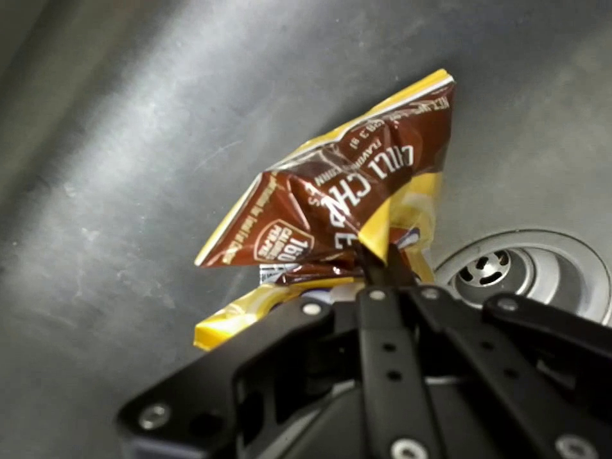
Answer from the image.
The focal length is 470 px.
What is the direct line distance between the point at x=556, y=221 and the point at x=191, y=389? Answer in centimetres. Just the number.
22.9
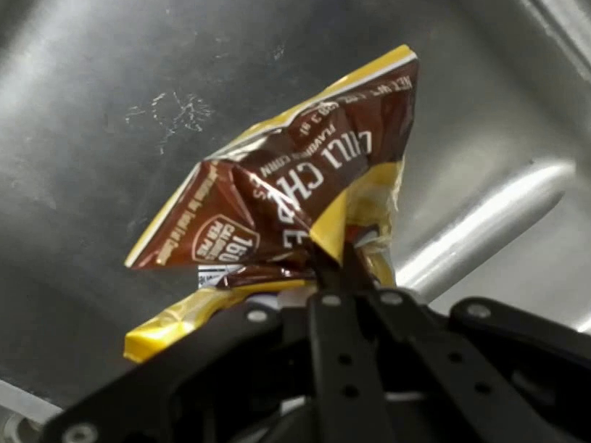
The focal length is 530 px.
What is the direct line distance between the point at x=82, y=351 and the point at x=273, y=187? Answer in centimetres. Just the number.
30.3
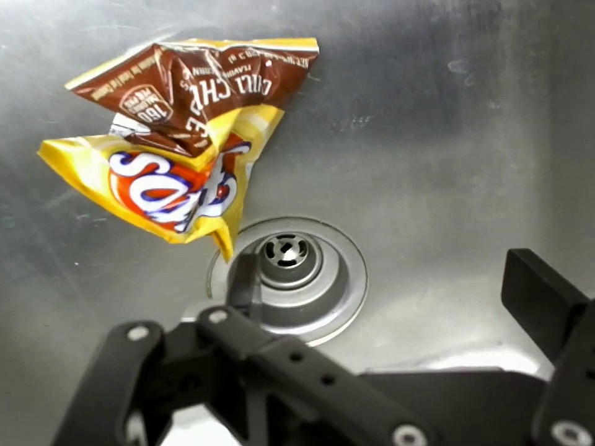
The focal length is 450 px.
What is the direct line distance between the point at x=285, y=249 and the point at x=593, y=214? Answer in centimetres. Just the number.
18.7
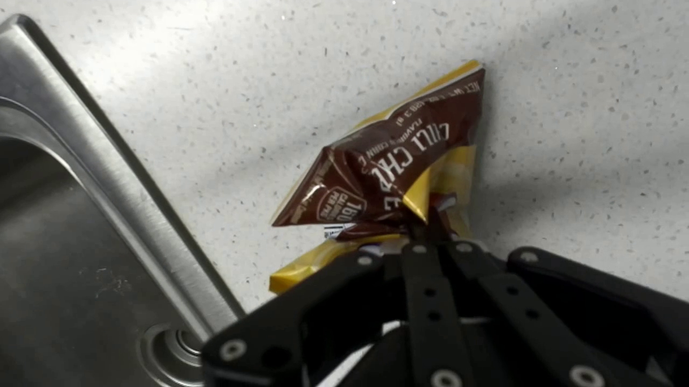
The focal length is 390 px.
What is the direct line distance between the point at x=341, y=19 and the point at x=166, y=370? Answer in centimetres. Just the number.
50.1
